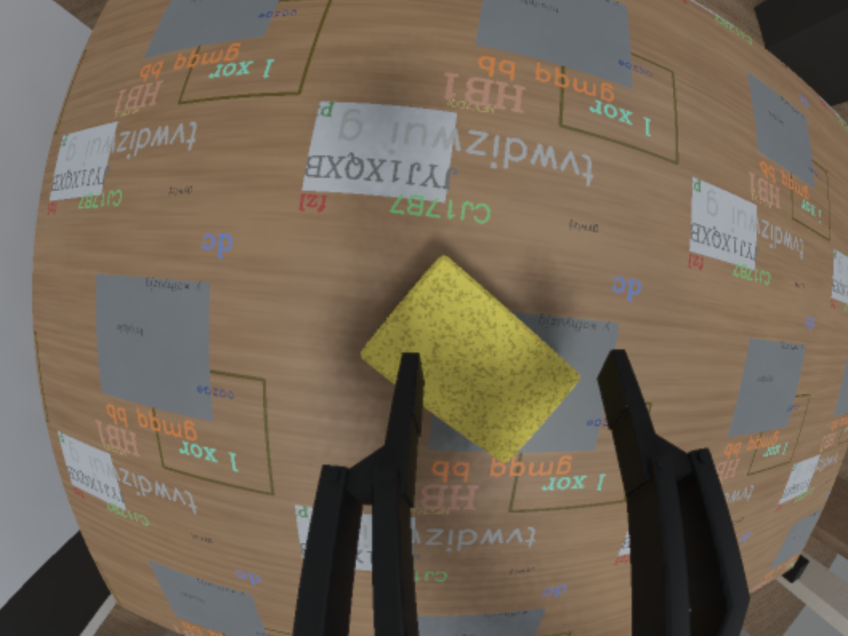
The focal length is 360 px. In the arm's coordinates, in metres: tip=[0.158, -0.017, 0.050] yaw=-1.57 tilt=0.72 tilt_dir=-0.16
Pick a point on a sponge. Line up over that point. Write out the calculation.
Sponge: at (473, 361)
Where the gripper would land if lowered vertically: (491, 345)
Offset right in the image ≈ -0.008 m
Offset up in the image ≈ -0.007 m
Image right, in the arm's axes = (cos(yaw), sin(yaw)) = (cos(-1.57), sin(-1.57)) = (0.001, -1.000)
Image up, in the arm's axes = (-sin(yaw), cos(yaw)) = (1.000, 0.001)
Move = offset right × image right + offset up × image up = -0.008 × (0.001, -1.000) + (-0.007) × (1.000, 0.001) = (-0.007, 0.008) m
Target = tip + move = (0.158, -0.017) + (-0.007, 0.008) = (0.151, -0.009) m
Distance to move = √((-0.007)² + 0.008²) = 0.011 m
Lined up already (within 0.02 m)? 0.011 < 0.02, so yes
